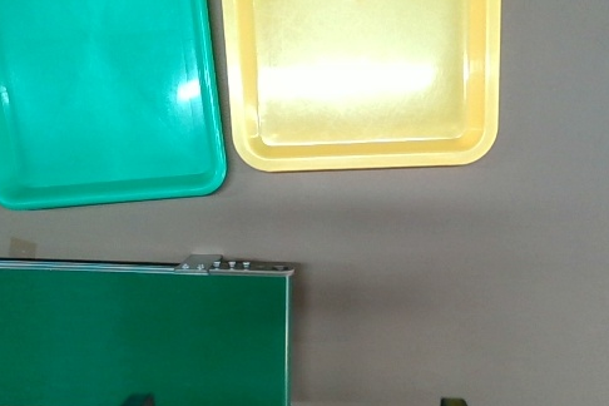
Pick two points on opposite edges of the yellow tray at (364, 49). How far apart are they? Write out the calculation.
Real span ~ 26.6 cm
Opposite edges: (226, 50), (499, 50)
Apparent span = 499 - 226 = 273 px
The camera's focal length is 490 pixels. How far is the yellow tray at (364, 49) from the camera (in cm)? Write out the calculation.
Distance from the camera = focal length * real span / apparent span = 490 * 26.6 / 273 = 47.7 cm
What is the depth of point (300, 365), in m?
0.56
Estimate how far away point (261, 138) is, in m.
0.51
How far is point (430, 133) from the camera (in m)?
0.51
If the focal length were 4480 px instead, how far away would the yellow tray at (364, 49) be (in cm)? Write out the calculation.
Distance from the camera = focal length * real span / apparent span = 4480 * 26.6 / 273 = 436.5 cm
